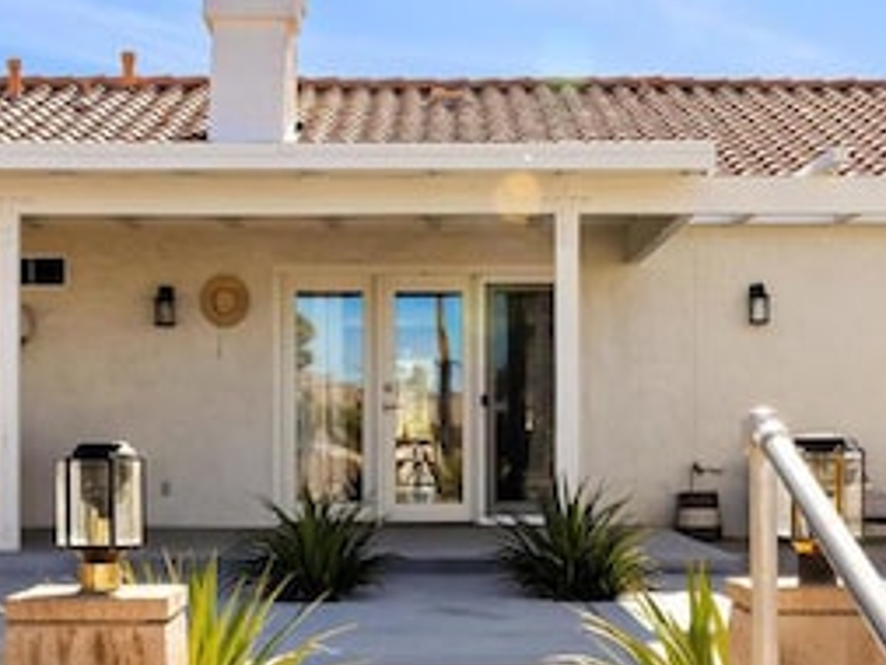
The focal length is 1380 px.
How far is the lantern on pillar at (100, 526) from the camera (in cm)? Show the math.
Edges: (100, 440), (100, 594)
Physical span ≈ 31.9 cm
Span in pixels = 594 − 440 = 154 px
Depth = focal length × physical span ÷ span in pixels = 1380 × 31.9 ÷ 154 = 285.9 cm
